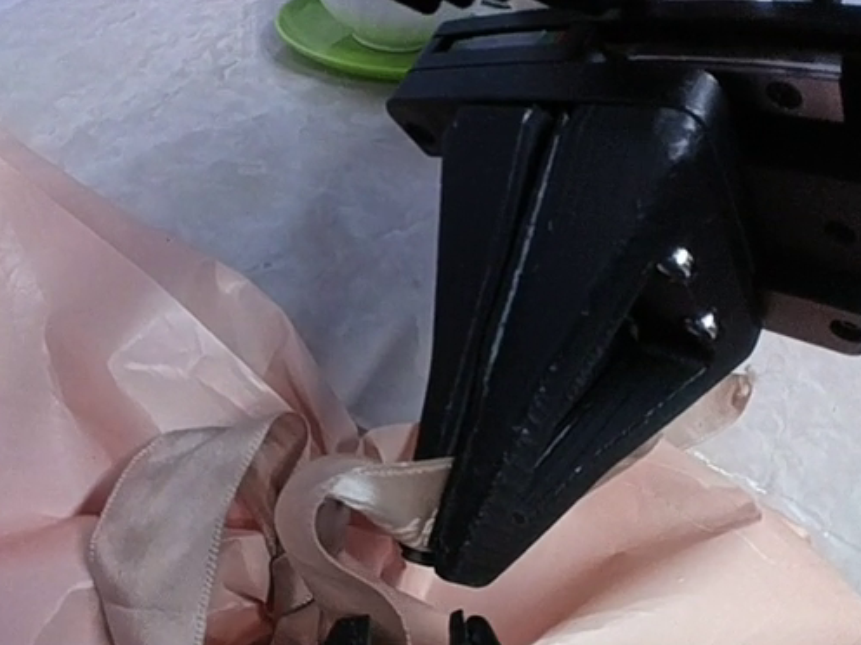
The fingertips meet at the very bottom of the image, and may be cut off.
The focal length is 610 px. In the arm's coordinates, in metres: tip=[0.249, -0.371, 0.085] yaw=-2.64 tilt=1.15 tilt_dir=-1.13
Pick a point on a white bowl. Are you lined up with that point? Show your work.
White bowl: at (384, 25)
Spot straight below the gripper: (410, 640)
Gap right in the picture: about -0.004 m
Gap up in the picture: about 0.338 m
Picture right, in the arm's axes = (cos(yaw), sin(yaw)) = (cos(-2.64), sin(-2.64)) = (-0.877, -0.481)
Picture up, in the arm's axes = (-sin(yaw), cos(yaw)) = (0.481, -0.877)
Move = gap right * picture right + gap up * picture up = -0.004 * (-0.877, -0.481) + 0.338 * (0.481, -0.877) = (0.166, -0.295) m
New position = tip + move = (0.249, -0.371) + (0.166, -0.295) = (0.415, -0.666) m
Distance to move = sqrt(0.166^2 + (-0.295)^2) = 0.338 m
Lined up (within 0.02 m)? 0.338 >= 0.02, so no
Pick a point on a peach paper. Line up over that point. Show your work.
Peach paper: at (37, 337)
Spot straight below the gripper: (410, 640)
Gap right in the picture: about -0.086 m
Gap up in the picture: about 0.061 m
Picture right, in the arm's axes = (cos(yaw), sin(yaw)) = (cos(-2.64), sin(-2.64)) = (-0.877, -0.481)
Picture up, in the arm's axes = (-sin(yaw), cos(yaw)) = (0.481, -0.877)
Move = gap right * picture right + gap up * picture up = -0.086 * (-0.877, -0.481) + 0.061 * (0.481, -0.877) = (0.105, -0.012) m
New position = tip + move = (0.249, -0.371) + (0.105, -0.012) = (0.354, -0.383) m
Distance to move = sqrt(0.105^2 + (-0.012)^2) = 0.106 m
Already lined up (within 0.02 m)? 0.106 >= 0.02, so no
